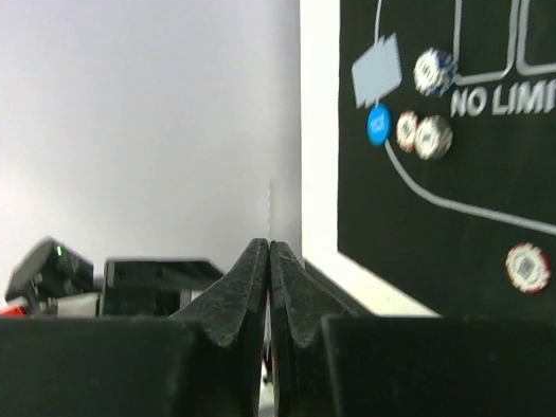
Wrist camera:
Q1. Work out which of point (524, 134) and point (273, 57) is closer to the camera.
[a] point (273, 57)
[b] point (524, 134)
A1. [b]

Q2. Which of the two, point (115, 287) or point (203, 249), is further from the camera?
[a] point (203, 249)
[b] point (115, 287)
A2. [a]

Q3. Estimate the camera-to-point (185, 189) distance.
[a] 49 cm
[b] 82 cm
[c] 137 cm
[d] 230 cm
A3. [b]

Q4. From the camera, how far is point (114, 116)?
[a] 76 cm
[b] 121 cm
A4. [a]

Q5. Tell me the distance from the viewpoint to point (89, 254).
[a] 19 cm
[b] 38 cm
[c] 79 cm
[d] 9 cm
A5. [c]

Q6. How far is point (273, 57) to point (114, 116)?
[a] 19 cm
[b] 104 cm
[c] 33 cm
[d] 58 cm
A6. [c]

